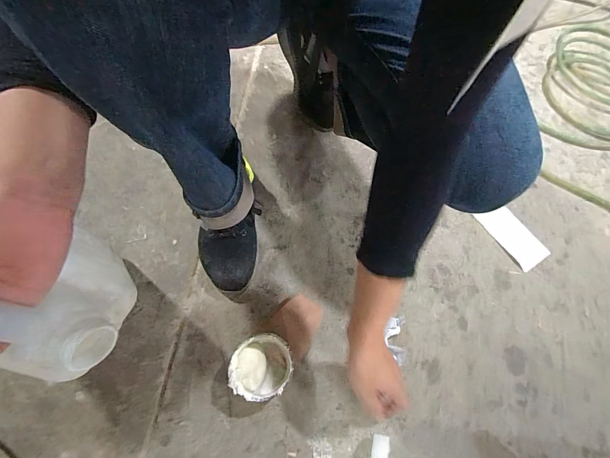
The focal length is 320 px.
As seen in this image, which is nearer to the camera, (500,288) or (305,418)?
(305,418)

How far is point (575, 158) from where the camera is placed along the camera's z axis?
0.663 meters

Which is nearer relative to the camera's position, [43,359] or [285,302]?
[43,359]

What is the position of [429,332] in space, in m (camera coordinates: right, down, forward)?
(0.198, 0.165, 0.503)

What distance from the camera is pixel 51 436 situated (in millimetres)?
411

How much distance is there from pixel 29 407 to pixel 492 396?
0.642m

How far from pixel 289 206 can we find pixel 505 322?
16.09 inches

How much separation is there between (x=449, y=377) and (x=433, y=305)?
10.7 cm

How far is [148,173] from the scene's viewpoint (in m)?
0.580

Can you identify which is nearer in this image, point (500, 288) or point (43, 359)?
point (43, 359)

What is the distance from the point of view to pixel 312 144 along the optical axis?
24.75 inches

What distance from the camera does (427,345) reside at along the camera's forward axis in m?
0.494

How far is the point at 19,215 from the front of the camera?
20.7 centimetres

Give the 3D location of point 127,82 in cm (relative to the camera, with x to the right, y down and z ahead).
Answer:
(-15.5, -12.8, 27.7)

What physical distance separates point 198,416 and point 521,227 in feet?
2.065

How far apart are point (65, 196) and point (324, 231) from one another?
39.1 centimetres

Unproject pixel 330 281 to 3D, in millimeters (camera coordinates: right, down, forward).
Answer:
(42, 86, 522)

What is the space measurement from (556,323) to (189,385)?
22.97 inches

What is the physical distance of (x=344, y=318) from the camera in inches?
19.53

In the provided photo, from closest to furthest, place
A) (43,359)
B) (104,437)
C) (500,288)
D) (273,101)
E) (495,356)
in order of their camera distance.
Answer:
(43,359) → (104,437) → (495,356) → (500,288) → (273,101)

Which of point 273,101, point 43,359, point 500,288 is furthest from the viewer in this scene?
point 273,101

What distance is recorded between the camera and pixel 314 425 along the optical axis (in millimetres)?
439

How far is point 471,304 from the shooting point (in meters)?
0.528
